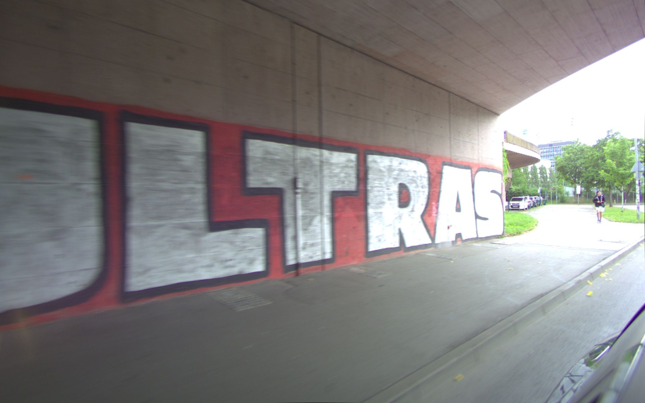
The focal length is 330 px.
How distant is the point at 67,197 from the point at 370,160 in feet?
18.1

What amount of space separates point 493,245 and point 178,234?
8.74 metres

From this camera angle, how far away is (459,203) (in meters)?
10.1

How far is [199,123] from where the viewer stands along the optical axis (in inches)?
194

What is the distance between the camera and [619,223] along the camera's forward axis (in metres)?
18.0

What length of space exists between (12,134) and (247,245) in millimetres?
3164

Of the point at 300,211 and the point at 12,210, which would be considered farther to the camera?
the point at 300,211

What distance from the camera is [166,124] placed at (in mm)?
4659

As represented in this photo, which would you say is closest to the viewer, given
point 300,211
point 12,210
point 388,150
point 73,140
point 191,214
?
point 12,210

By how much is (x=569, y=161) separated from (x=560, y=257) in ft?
259

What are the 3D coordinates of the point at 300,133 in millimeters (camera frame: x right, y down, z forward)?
(-336, -1158, 6218)

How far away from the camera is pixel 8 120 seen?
361 cm

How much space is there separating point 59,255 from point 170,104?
228 cm

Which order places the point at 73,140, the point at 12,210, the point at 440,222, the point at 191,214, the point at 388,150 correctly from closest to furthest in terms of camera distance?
the point at 12,210 < the point at 73,140 < the point at 191,214 < the point at 388,150 < the point at 440,222

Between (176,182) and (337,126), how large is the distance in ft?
11.2

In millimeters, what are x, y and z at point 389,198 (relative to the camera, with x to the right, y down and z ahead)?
(1681, 12, 7866)

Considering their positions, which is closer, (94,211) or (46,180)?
(46,180)

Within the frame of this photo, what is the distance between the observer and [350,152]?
707cm

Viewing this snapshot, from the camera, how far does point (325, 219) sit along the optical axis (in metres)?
6.56

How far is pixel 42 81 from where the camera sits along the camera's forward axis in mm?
3814

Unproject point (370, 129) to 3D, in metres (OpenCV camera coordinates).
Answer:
(1.19, -1.49, 7.54)

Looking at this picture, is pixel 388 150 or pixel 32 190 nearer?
pixel 32 190

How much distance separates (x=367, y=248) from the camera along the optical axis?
7315 mm
